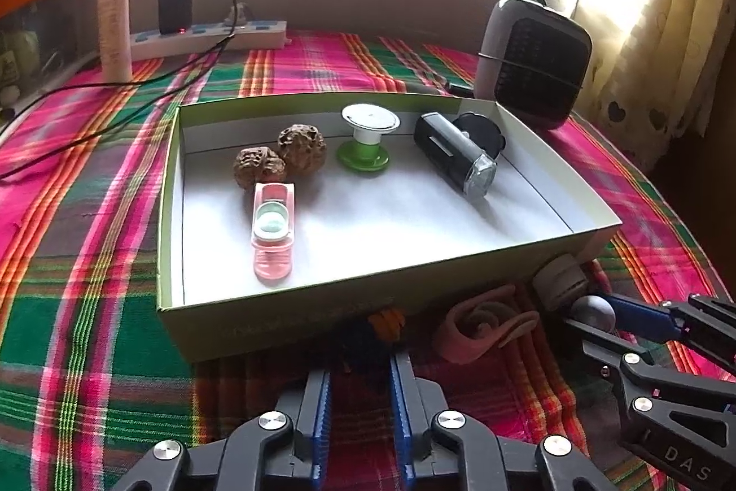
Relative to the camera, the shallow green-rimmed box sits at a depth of 7 inches.
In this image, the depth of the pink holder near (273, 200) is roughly 6 inches.
